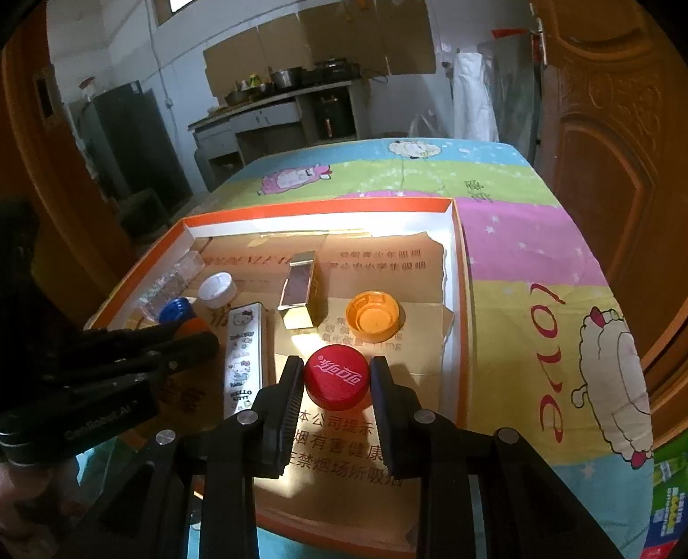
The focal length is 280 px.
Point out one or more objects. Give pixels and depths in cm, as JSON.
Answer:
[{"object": "printed cloth", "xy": [546, 272], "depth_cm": 17.2}, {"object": "red cap", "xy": [337, 379], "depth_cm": 11.2}]

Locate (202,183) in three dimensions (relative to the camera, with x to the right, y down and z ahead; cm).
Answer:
(-145.3, -100.3, 248.6)

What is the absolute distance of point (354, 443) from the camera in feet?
0.379

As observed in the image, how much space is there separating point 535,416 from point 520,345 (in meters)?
0.045

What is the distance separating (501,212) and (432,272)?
0.418 ft

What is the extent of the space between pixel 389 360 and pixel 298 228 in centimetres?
16.1

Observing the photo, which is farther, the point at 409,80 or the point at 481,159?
the point at 409,80

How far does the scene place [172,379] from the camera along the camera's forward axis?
0.159 metres

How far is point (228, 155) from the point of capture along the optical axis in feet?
5.819

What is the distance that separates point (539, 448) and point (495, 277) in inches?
4.84

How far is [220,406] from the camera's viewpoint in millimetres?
140

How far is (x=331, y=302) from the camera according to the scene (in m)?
0.183

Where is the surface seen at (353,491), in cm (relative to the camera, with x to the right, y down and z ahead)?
(0.5, 9.4, 9.8)

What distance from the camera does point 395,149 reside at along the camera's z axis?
0.417 metres

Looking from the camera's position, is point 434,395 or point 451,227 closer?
point 434,395

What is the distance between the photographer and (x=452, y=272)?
17.6cm

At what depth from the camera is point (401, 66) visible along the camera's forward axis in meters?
1.477

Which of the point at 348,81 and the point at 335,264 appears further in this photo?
the point at 348,81
